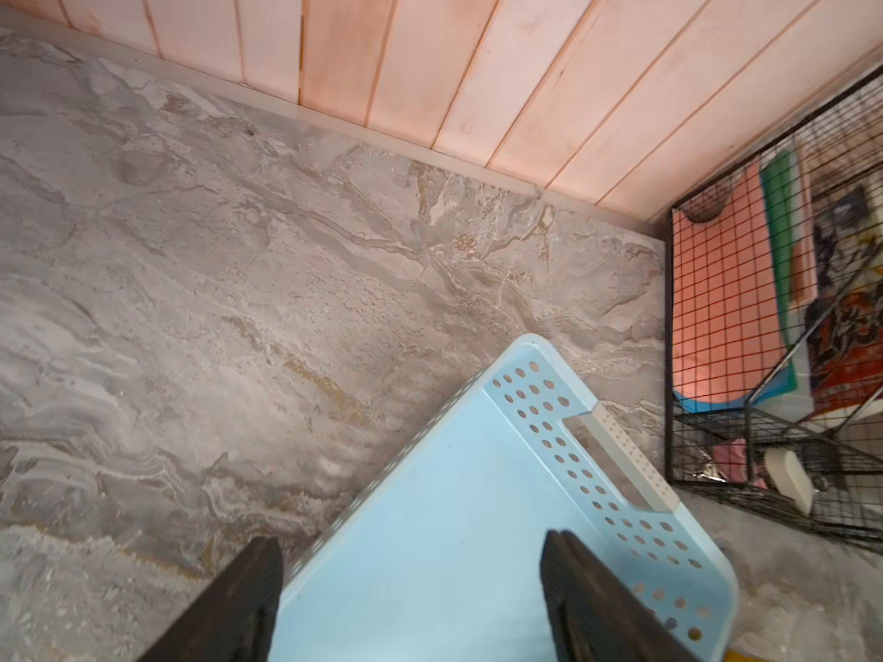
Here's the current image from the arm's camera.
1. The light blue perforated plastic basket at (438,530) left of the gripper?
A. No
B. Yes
A.
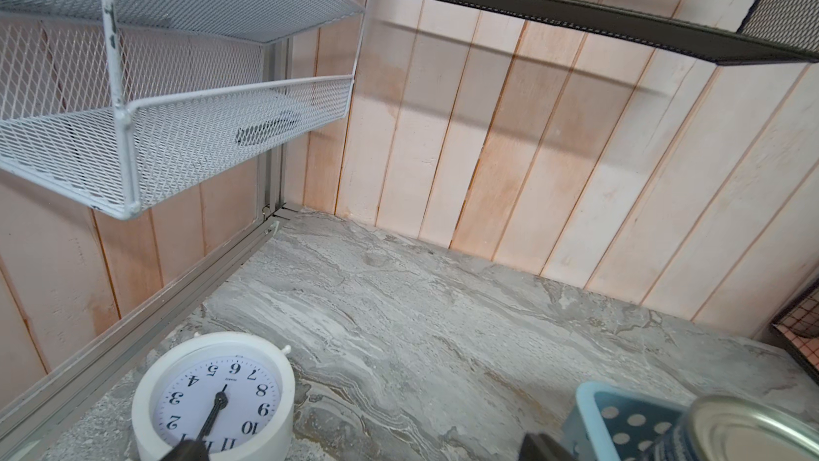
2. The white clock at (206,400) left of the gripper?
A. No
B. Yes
B.
